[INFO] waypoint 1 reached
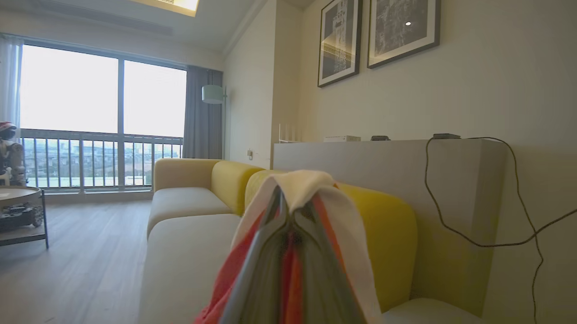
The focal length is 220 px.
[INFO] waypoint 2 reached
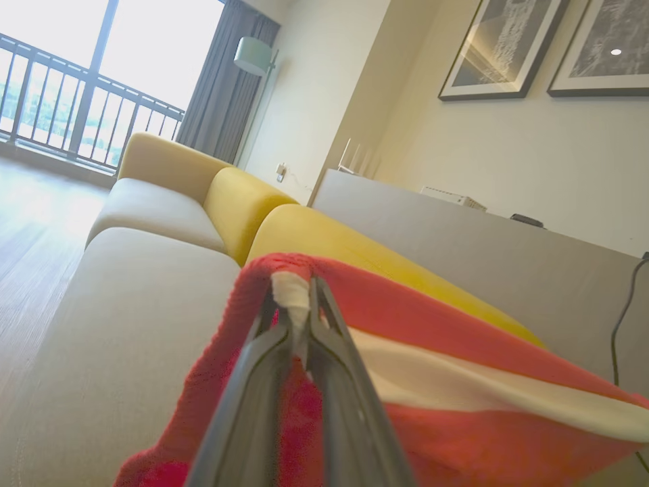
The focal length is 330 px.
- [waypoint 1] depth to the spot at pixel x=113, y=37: 2.63 metres
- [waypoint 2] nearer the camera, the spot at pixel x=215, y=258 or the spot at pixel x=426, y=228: the spot at pixel x=426, y=228
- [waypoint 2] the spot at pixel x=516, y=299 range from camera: 0.83 metres
